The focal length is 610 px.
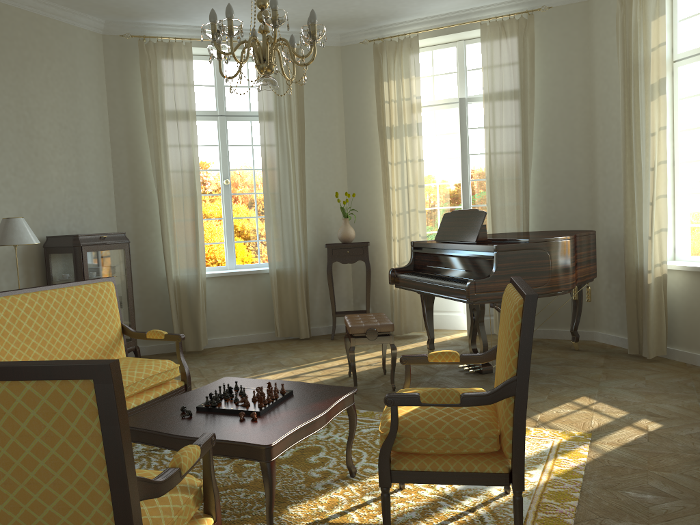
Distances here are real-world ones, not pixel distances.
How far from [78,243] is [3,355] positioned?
2321 mm

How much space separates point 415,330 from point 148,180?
3486 millimetres

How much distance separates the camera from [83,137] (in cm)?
622

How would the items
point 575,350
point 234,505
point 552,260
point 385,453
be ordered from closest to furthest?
point 385,453 → point 234,505 → point 552,260 → point 575,350

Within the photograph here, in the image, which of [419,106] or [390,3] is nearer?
[390,3]

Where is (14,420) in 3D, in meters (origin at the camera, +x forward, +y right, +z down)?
(1.55, -0.86, 0.40)

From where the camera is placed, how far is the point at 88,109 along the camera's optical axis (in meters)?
6.28

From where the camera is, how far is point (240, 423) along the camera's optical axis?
279 cm

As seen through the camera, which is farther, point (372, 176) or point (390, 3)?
point (372, 176)

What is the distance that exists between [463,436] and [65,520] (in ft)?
4.80

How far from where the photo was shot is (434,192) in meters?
7.33

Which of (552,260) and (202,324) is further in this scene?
(202,324)

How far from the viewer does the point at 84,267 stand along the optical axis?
5.54 m

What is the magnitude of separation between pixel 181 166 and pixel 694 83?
5.08 metres

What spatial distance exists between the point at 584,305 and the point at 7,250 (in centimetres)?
567

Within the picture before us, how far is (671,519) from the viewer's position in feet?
8.88

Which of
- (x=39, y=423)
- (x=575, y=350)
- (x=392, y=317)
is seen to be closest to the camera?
(x=39, y=423)

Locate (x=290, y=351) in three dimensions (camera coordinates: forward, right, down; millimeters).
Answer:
(6613, -653, 966)

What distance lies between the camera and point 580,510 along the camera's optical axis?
282 centimetres

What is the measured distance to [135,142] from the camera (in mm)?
6625

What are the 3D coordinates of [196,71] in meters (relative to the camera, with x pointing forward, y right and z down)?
(7.11, -1.80, -2.24)

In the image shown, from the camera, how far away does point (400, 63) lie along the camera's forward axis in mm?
6861

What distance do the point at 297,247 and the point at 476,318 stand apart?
2.52 m
